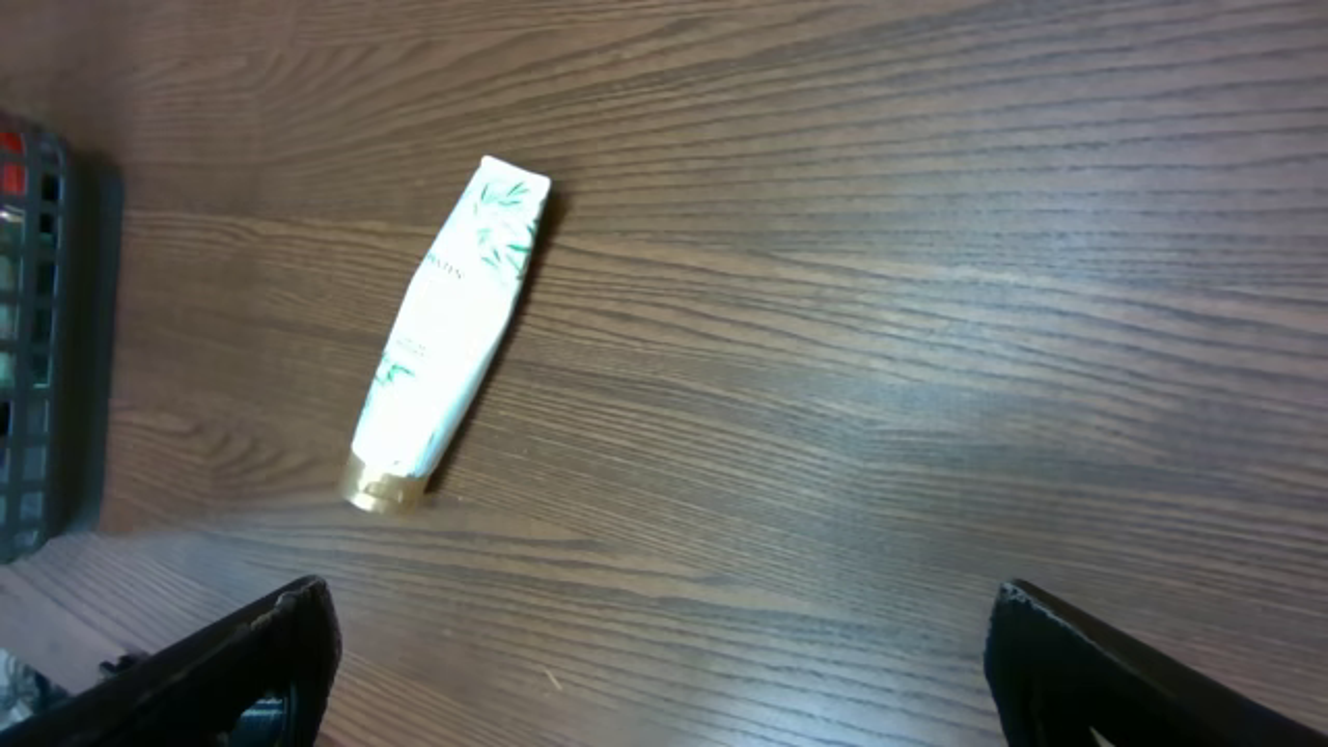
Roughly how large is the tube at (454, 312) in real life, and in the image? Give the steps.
Actual size ≈ 21.1 cm
Opposite edges: (375, 511), (513, 166)
Size in pixels = √((513 - 375)² + (511 - 166)²) = 372 px
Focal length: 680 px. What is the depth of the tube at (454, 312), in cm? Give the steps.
Distance from the camera = focal length · actual size / size in pixels = 680 · 21.1 / 372 = 38.6 cm
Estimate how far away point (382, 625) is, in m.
0.435
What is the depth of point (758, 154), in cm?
33.6
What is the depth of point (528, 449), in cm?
39.0
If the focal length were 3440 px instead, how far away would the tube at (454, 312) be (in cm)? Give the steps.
Distance from the camera = focal length · actual size / size in pixels = 3440 · 21.1 / 372 = 195.1 cm
